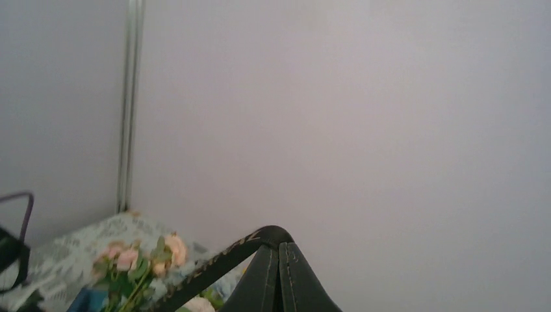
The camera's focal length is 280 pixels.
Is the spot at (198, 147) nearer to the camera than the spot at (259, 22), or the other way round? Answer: spot at (259, 22)
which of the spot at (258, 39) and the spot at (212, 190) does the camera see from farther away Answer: spot at (212, 190)
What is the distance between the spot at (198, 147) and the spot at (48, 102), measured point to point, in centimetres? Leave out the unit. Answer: 35.3
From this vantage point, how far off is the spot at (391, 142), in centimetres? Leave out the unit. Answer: 54.9
